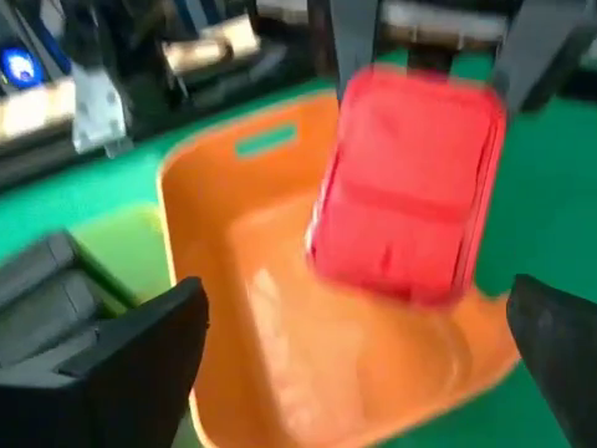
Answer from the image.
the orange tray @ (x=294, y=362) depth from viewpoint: 245 mm
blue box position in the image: Not in frame
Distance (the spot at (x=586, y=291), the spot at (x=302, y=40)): 226 mm
